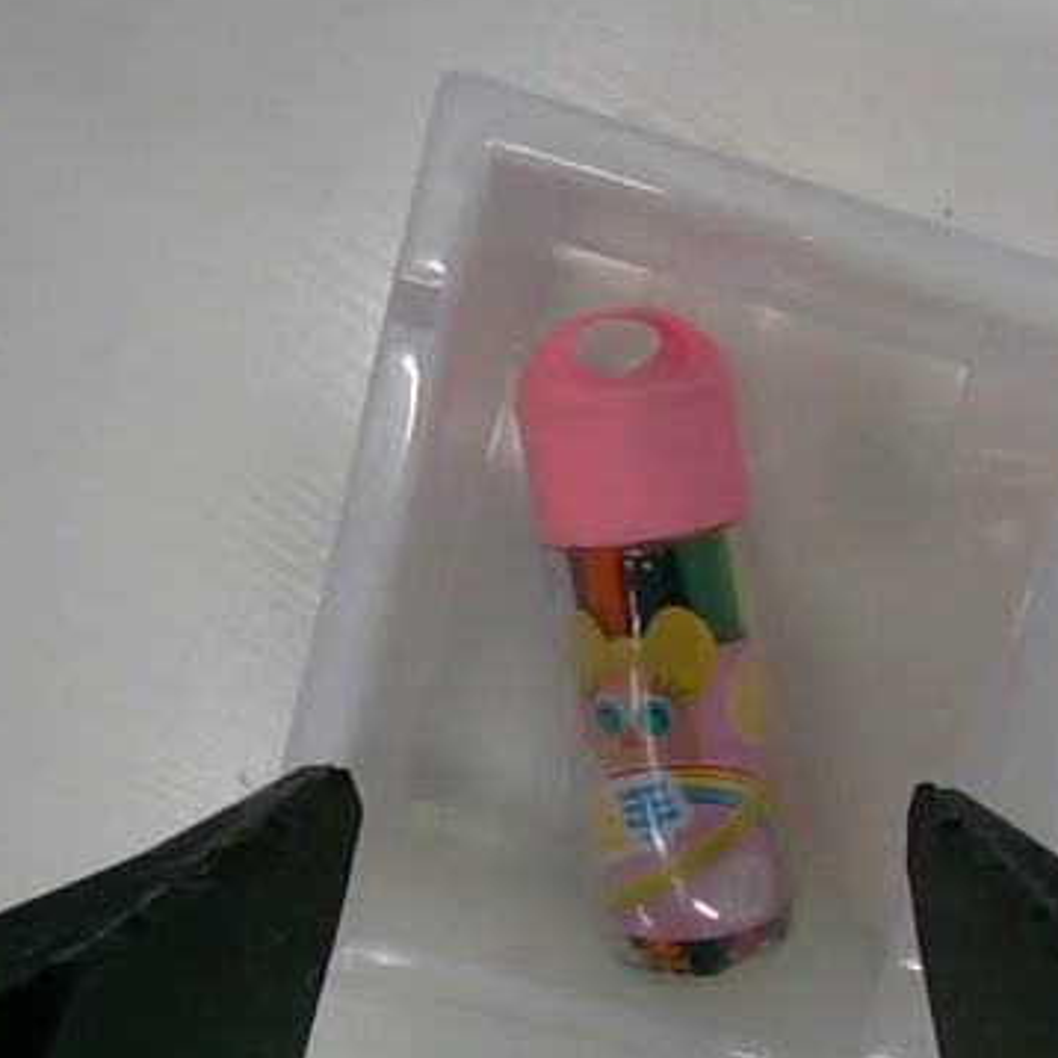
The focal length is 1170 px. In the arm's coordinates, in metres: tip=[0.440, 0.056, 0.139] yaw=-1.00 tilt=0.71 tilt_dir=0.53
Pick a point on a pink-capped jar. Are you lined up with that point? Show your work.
Pink-capped jar: at (628, 394)
Spot straight below the gripper: (627, 687)
Gap right in the image ≈ 0.000 m
Gap up in the image ≈ 0.056 m
Image right, in the arm's axes = (cos(yaw), sin(yaw)) = (cos(-1.00), sin(-1.00)) = (0.540, -0.841)
Image up, in the arm's axes = (-sin(yaw), cos(yaw)) = (0.841, 0.540)
Move = gap right × image right + gap up × image up = 0.000 × (0.540, -0.841) + 0.056 × (0.841, 0.540) = (0.047, 0.030) m
Goal = tip + move = (0.440, 0.056) + (0.047, 0.030) = (0.487, 0.086) m
Length of the move = √(0.047² + 0.030²) = 0.056 m
Lined up (within 0.02 m)? 0.056 ≥ 0.02, so no
